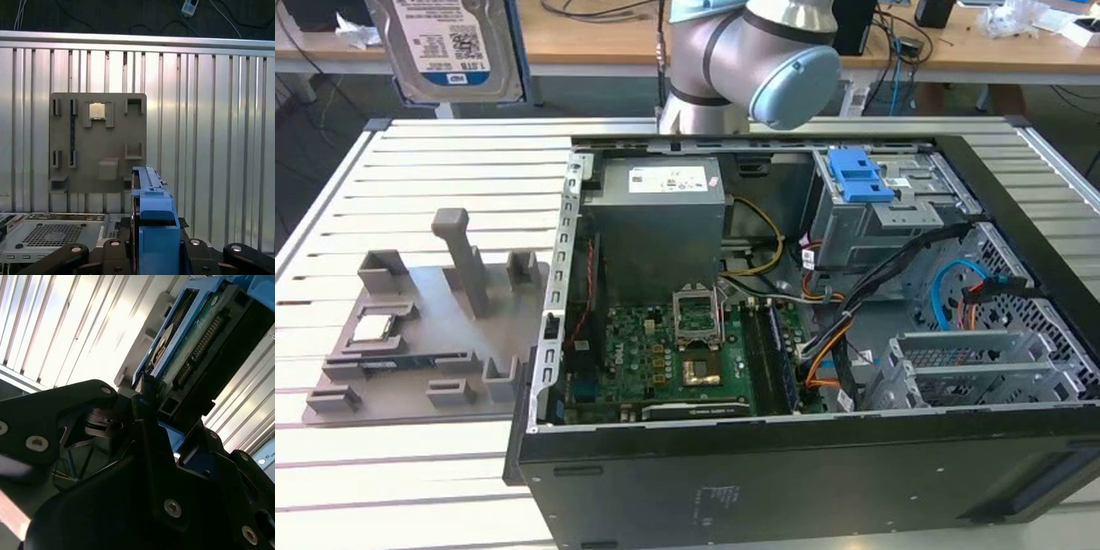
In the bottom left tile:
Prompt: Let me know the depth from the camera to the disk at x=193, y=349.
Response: 4.4 in

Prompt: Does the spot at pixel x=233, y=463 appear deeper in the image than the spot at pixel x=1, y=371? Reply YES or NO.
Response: NO

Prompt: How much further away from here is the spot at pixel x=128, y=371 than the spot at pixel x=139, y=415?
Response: 15.8 in

